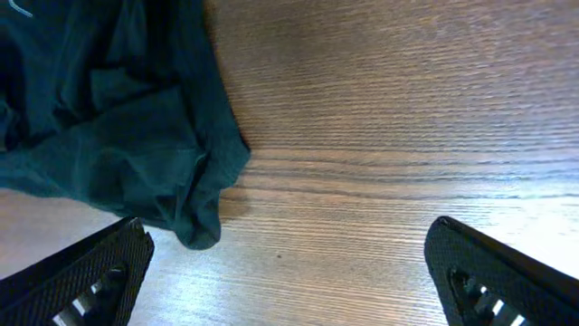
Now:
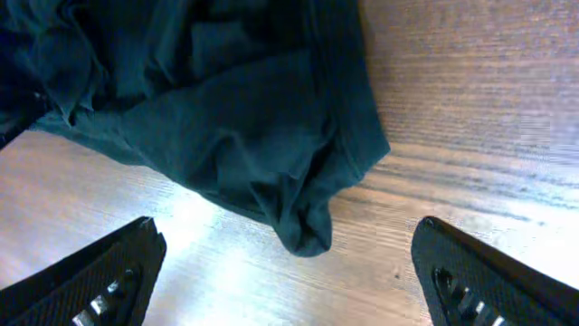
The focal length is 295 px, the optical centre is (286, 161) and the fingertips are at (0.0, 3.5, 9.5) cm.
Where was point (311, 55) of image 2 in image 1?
[184, 89]
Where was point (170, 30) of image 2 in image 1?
[72, 74]
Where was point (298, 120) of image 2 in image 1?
[176, 139]
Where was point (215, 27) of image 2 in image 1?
[107, 72]
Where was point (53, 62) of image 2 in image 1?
out of view
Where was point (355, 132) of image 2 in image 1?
[222, 143]
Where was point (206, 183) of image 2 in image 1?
[111, 199]
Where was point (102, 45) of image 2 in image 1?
[12, 91]
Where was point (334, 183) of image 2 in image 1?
[212, 185]
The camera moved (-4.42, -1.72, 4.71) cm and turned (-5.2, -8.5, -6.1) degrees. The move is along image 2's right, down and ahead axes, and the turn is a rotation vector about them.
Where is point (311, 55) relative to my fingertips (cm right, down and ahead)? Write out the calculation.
Same point in image 1: (184, 89)
Lens distortion: small
With the camera's turn undone = (184, 89) rotated by (5.2, 8.5, 6.1) degrees = (238, 55)
Shift in x = 238 - 311 = -73 px
Pixels from centre = 238 - 286 = -48 px
Depth = (focal length · move right - pixels from centre · move ahead) / shift = (295 · (-4.42) - (-48) · 4.71) / (-73) = (-1303.9 - (-226.08)) / (-73) = -1077.82 / (-73) = 14.8 cm
Right of the camera = (x - centre x) · depth / focal length = (311 - 286) · 14.8 / 295 = 1.3 cm
Down from the camera = (y - centre y) · depth / focal length = (55 - 161) · 14.8 / 295 = -5.3 cm
Offset = (right, down, depth) - fingertips = (1.3, -5.3, 14.8) - (0.0, 3.5, 9.5) = (1.3, -8.8, 5.3) cm
Between the fingers? no
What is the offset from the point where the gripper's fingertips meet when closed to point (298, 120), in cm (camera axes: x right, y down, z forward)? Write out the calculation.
Same point in image 1: (176, 139)
Lens distortion: small
With the camera's turn undone = (176, 139) rotated by (5.2, 8.5, 6.1) degrees = (227, 104)
Shift in x = 227 - 298 = -71 px
Pixels from centre = 227 - 286 = -59 px
Depth = (focal length · move right - pixels from centre · move ahead) / shift = (295 · (-4.42) - (-59) · 4.71) / (-71) = (-1303.9 - (-277.89)) / (-71) = -1026.01 / (-71) = 14.5 cm
Right of the camera = (x - centre x) · depth / focal length = (298 - 286) · 14.5 / 295 = 0.6 cm
Down from the camera = (y - centre y) · depth / focal length = (120 - 161) · 14.5 / 295 = -2.0 cm
Offset = (right, down, depth) - fingertips = (0.6, -2.0, 14.5) - (0.0, 3.5, 9.5) = (0.6, -5.5, 5.0) cm
Between the fingers? no
